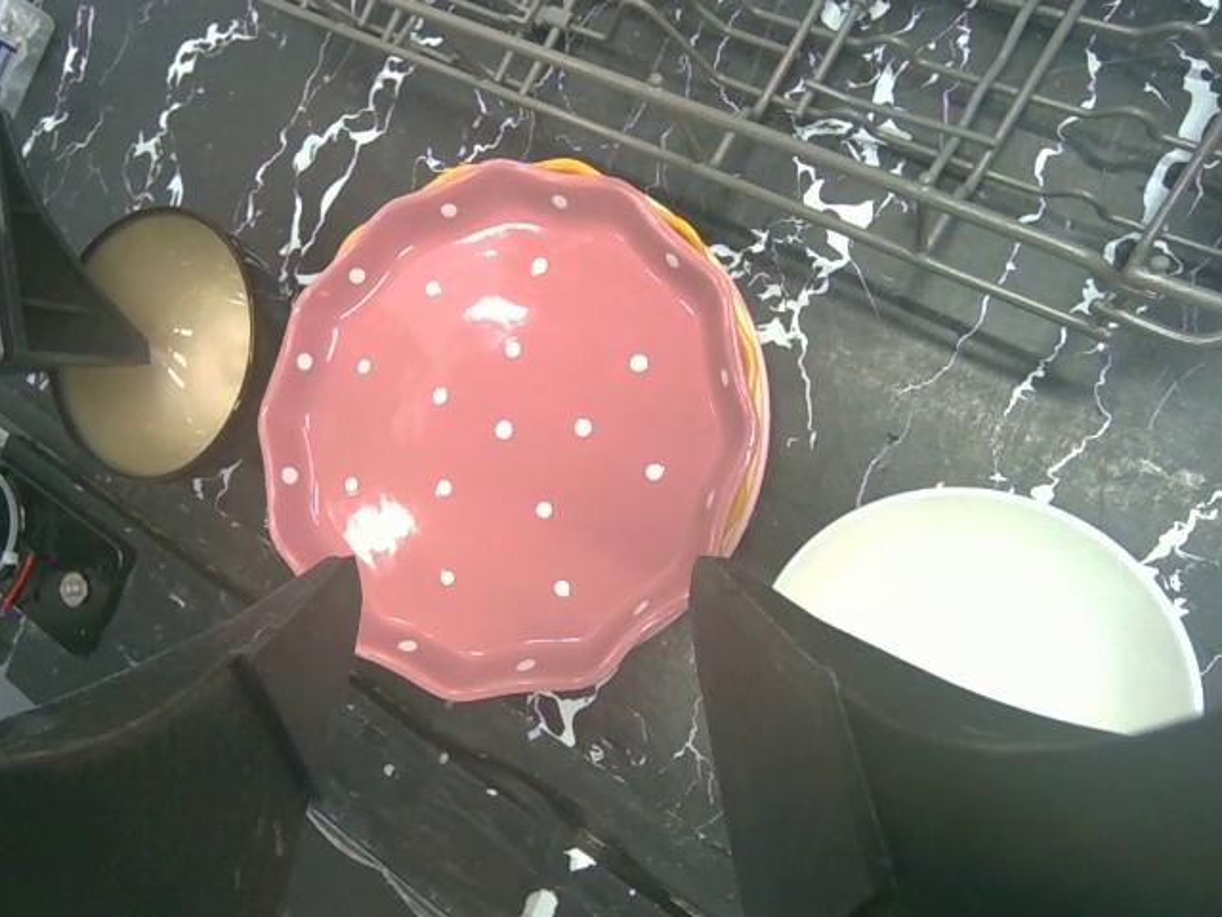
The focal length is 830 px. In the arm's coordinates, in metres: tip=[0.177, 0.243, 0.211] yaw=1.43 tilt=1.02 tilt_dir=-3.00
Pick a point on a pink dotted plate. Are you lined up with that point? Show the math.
Pink dotted plate: pixel (512, 425)
Going straight down, the gripper lands at: (724, 553)
Offset right in the image ≈ -0.068 m
Offset up in the image ≈ 0.048 m
Image right, in the arm's axes = (cos(yaw), sin(yaw)) = (cos(1.43), sin(1.43)) = (0.140, 0.990)
Image up, in the arm's axes = (-sin(yaw), cos(yaw)) = (-0.990, 0.140)
Move = offset right * image right + offset up * image up = -0.068 * (0.140, 0.990) + 0.048 * (-0.990, 0.140) = (-0.057, -0.061) m
New position = tip + move = (0.177, 0.243) + (-0.057, -0.061) = (0.120, 0.182) m
Length of the move = sqrt((-0.057)^2 + (-0.061)^2) = 0.083 m
Lined up (within 0.02 m)? 0.083 >= 0.02, so no
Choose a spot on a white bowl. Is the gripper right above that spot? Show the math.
White bowl: pixel (969, 577)
Going straight down, the gripper lands at: (724, 553)
Offset right in the image ≈ 0.083 m
Offset up in the image ≈ -0.005 m
Image right, in the arm's axes = (cos(yaw), sin(yaw)) = (cos(1.43), sin(1.43)) = (0.140, 0.990)
Image up, in the arm's axes = (-sin(yaw), cos(yaw)) = (-0.990, 0.140)
Move = offset right * image right + offset up * image up = 0.083 * (0.140, 0.990) + (-0.005) * (-0.990, 0.140) = (0.017, 0.081) m
New position = tip + move = (0.177, 0.243) + (0.017, 0.081) = (0.194, 0.324) m
Length of the move = sqrt(0.017^2 + 0.081^2) = 0.083 m
Lined up (within 0.02 m)? 0.083 >= 0.02, so no
